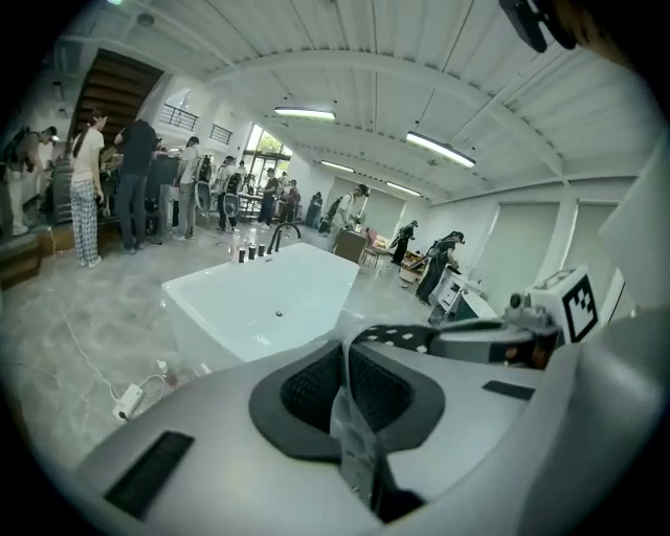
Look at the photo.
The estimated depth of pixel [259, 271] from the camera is 3.4 ft.
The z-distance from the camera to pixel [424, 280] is 9.6 ft.
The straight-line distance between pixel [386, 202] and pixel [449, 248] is 7.9 ft.
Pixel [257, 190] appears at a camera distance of 12.2 ft.
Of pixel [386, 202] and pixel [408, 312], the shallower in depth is pixel [408, 312].
